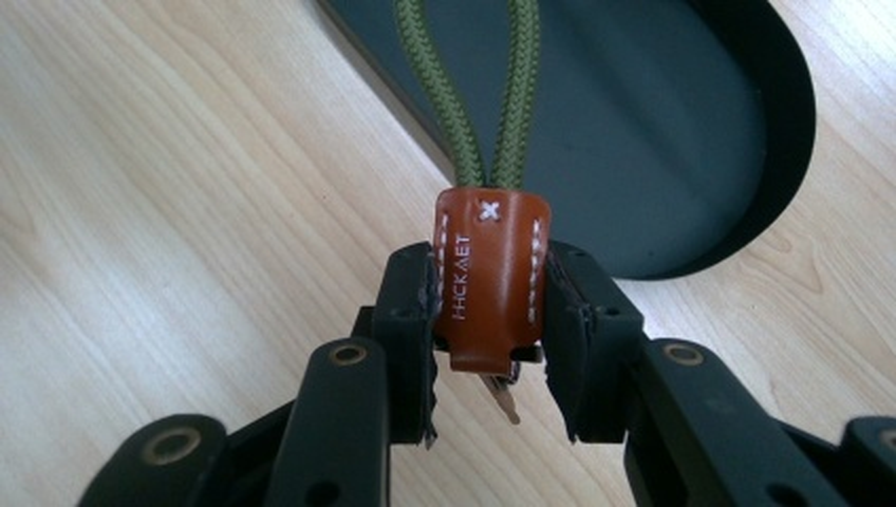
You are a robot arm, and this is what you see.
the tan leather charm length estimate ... 0.037 m
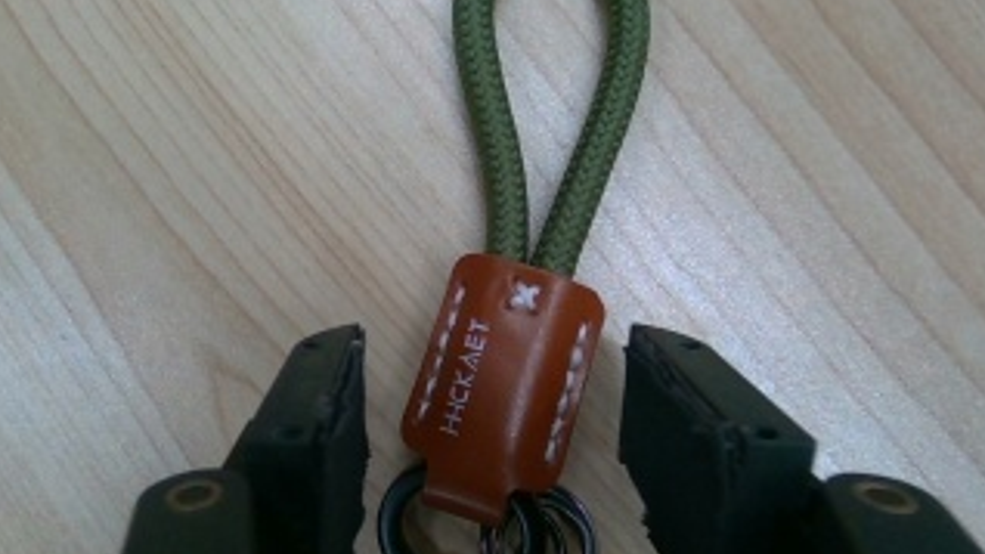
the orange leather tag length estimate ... 0.039 m
